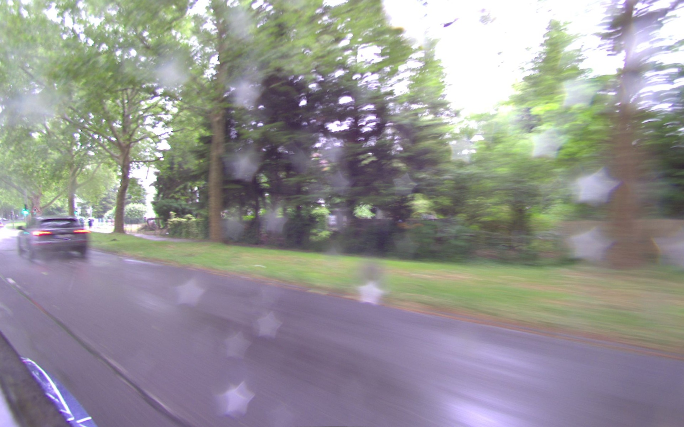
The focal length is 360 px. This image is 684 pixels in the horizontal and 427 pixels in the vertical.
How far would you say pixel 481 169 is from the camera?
13609mm

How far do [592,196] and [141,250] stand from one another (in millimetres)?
17048

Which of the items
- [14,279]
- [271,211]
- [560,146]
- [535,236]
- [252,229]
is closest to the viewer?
[14,279]

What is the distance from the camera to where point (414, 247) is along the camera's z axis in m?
15.7

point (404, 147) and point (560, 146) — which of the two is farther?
point (404, 147)

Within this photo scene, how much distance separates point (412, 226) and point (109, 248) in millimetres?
13701

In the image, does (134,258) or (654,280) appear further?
(134,258)

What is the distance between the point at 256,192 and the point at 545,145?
13629mm

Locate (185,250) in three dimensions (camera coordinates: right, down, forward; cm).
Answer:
(-572, 140, 1342)

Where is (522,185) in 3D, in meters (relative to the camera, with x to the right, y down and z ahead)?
(6.97, -0.97, 13.30)

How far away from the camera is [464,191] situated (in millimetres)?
15523

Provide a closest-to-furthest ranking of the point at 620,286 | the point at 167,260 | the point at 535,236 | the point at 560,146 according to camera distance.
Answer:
the point at 620,286 < the point at 167,260 < the point at 535,236 < the point at 560,146

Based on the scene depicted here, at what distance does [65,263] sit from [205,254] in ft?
16.0

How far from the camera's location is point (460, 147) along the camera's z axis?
56.4 feet

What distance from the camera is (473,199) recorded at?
49.7 ft

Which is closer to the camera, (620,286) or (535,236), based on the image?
(620,286)

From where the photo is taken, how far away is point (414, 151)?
17.1 metres

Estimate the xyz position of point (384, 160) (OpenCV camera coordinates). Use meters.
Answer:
(2.00, -2.10, 14.77)

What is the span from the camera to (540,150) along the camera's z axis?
1496 centimetres

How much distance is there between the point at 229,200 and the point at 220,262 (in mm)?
9575

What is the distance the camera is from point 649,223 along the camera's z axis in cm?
651

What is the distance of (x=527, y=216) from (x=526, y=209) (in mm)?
3796

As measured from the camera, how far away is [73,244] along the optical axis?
1255 centimetres
